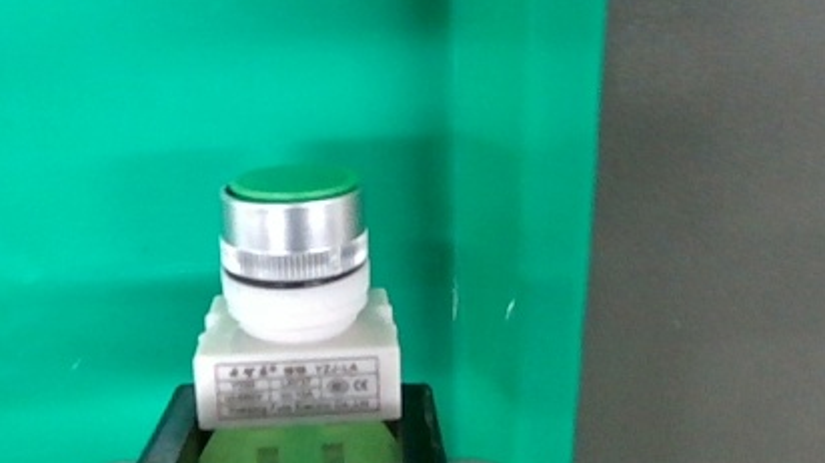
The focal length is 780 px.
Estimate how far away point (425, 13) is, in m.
0.169
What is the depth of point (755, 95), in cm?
18.0
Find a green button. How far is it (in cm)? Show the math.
Location: (297, 181)
Edge pixels: (231, 183), (357, 183)
Span in the image = 357 - 231 = 126 px
Physical span: about 2.4 cm
Depth = focal length * physical span / span in the image = 780 * 2.4 / 126 = 14.9 cm
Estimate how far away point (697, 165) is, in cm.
18.7
